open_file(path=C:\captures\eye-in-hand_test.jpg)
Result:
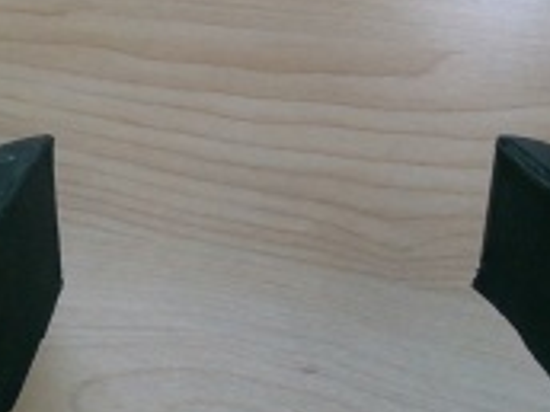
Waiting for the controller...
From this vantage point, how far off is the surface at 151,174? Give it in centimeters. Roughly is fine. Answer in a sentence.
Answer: Along the camera's viewing axis, the surface at 151,174 is 20 centimeters out.
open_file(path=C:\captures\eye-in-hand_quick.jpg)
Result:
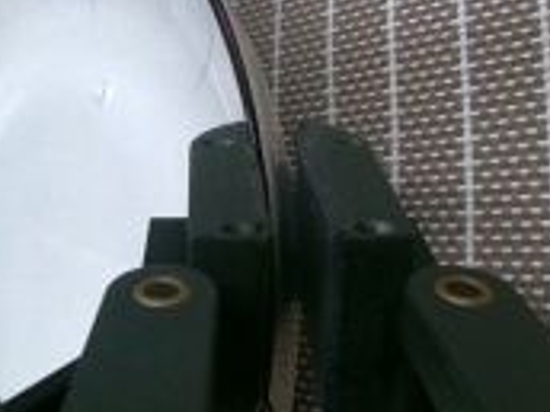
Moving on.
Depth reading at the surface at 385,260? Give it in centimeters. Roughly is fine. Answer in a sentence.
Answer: The depth of the surface at 385,260 is 8 centimeters.
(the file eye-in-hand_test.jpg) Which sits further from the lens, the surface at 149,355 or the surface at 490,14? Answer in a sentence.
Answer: Of the surface at 490,14 and the surface at 149,355, the more distant from the viewpoint is the surface at 490,14.
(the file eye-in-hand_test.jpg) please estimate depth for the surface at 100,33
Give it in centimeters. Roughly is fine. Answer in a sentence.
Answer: The depth of the surface at 100,33 is 23 centimeters.
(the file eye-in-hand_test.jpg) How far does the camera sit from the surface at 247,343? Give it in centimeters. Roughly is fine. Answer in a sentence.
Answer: The surface at 247,343 appears at a camera distance of 17 centimeters.
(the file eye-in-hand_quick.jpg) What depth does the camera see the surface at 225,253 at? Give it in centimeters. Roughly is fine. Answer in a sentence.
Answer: In camera coordinates, the surface at 225,253 has a depth of 7 centimeters.
